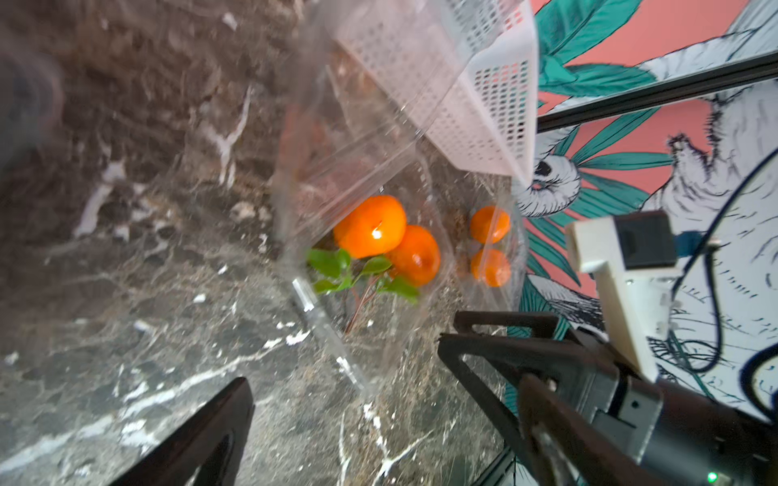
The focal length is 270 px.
1. Would you say the orange at (368, 233) is wider than 0.12m?
Nope.
2. distance camera the orange at (368, 233)
Measure in m. Digits only.
0.215
